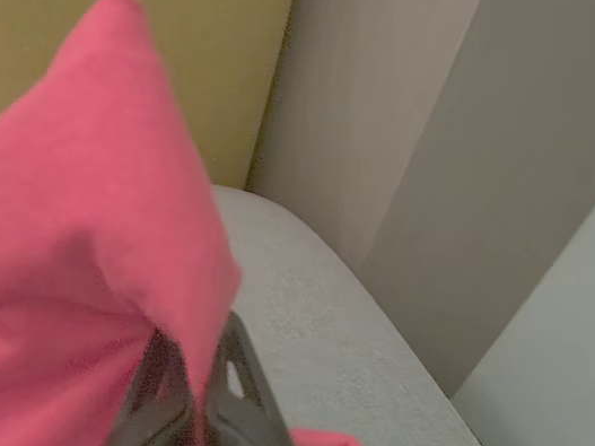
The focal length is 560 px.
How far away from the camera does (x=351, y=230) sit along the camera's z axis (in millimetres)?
486

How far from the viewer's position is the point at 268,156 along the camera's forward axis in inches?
23.11

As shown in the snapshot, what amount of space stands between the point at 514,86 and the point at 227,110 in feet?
0.77

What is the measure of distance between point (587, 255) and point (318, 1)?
0.36m

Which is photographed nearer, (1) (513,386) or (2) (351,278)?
(2) (351,278)

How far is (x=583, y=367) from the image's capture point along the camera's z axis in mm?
619

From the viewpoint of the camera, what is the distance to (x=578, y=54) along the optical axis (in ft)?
1.44

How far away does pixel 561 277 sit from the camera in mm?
630

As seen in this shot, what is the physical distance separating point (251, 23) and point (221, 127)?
9.5cm

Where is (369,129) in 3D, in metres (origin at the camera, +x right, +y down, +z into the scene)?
(0.054, -0.072, 0.464)

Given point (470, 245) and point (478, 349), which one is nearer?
point (470, 245)

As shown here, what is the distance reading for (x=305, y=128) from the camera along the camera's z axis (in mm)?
534

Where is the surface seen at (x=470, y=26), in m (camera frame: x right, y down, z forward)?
(0.105, -0.121, 0.385)

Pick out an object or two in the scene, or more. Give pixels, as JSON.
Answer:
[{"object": "red garment", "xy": [1, 318]}]

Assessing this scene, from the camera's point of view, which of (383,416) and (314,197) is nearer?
(383,416)

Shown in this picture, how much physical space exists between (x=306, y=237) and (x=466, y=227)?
0.14 m

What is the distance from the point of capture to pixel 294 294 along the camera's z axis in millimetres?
366

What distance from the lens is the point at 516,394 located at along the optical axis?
67.2cm
